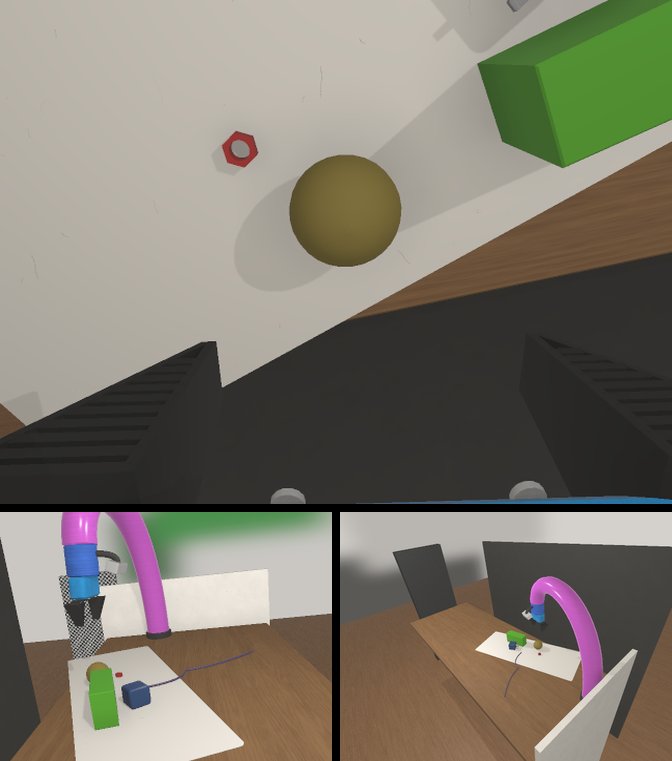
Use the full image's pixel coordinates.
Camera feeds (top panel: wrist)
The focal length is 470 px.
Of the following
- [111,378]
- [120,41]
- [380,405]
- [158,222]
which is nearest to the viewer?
[120,41]

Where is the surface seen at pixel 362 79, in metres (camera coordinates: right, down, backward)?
(0.014, -0.089, -0.243)

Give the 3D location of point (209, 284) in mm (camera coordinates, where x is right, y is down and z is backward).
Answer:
(-76, 19, -283)

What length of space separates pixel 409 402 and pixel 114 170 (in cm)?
55.6

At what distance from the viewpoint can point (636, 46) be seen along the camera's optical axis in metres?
0.179

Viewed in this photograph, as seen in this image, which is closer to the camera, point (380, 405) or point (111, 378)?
point (111, 378)

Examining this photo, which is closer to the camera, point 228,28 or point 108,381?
point 228,28

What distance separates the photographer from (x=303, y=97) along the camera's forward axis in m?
0.245

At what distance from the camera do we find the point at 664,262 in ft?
2.911

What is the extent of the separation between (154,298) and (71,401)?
99 millimetres

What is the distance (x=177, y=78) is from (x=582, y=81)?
0.608 feet

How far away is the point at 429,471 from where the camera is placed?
1.881ft

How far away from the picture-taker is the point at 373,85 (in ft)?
0.803

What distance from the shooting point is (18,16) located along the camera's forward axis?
0.225 metres

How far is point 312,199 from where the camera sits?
217mm

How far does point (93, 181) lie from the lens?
25.6cm

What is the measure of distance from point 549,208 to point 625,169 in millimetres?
46
